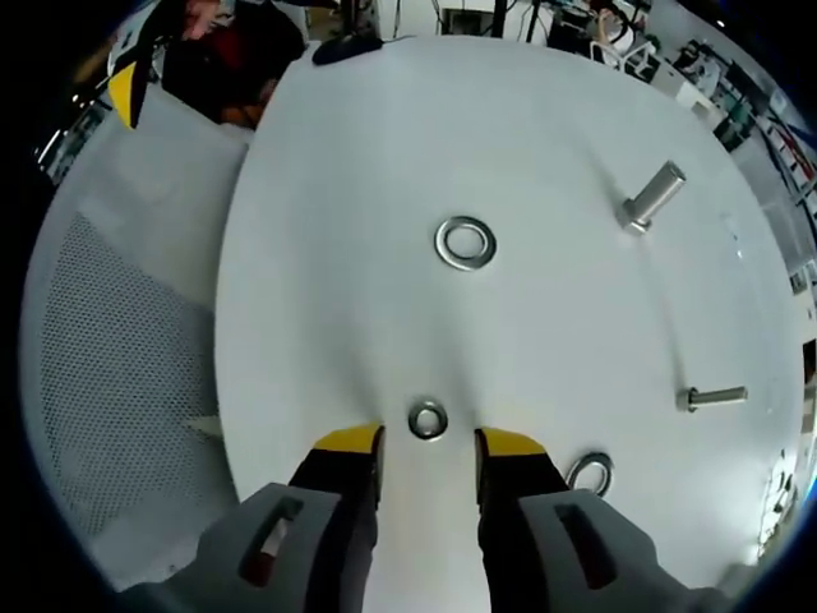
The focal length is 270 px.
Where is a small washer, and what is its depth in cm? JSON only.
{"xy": [429, 419], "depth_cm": 12.2}
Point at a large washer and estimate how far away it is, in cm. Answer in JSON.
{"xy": [466, 243], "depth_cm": 14.8}
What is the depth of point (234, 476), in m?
0.111
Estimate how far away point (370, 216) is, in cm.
15.6
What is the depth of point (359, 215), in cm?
15.6
